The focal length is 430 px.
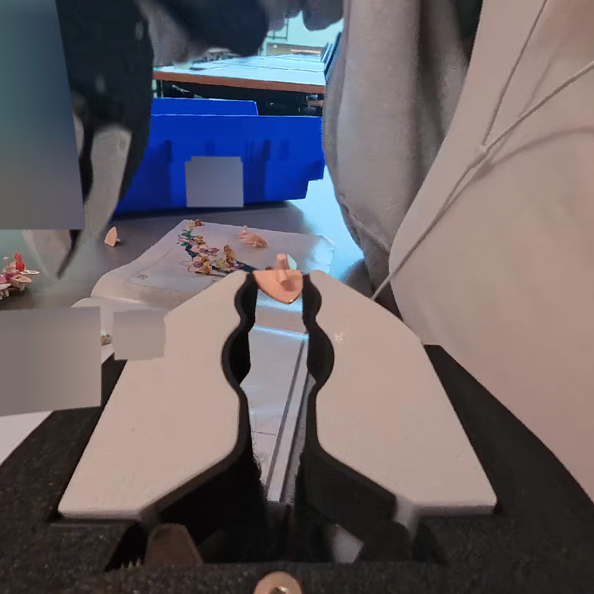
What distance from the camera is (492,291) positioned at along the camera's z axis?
0.21m

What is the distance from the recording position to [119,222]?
465mm

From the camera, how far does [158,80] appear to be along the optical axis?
172.8cm

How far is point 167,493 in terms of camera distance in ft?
0.21

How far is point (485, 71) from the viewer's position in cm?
24.6

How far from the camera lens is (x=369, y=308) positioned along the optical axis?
4.23 inches

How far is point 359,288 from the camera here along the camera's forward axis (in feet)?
1.25

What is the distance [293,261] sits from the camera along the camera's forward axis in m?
0.41

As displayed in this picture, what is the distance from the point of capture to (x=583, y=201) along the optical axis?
190 millimetres
